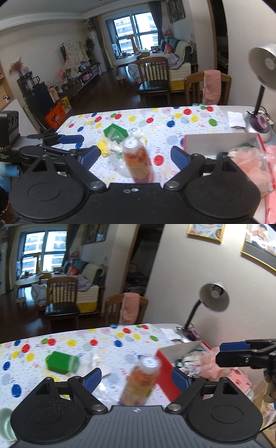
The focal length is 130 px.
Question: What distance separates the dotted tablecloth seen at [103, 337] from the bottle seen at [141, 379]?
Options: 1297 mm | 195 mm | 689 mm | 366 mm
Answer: 366 mm

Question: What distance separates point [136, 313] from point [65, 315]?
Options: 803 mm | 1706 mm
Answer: 803 mm

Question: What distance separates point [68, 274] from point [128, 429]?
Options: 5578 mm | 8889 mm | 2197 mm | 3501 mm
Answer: 3501 mm

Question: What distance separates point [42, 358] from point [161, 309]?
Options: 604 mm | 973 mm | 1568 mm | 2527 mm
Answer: 973 mm

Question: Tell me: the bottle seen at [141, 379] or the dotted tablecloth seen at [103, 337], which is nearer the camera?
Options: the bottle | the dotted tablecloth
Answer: the bottle

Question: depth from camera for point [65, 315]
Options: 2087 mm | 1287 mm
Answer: 1287 mm

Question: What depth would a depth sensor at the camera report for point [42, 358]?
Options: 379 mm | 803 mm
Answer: 379 mm

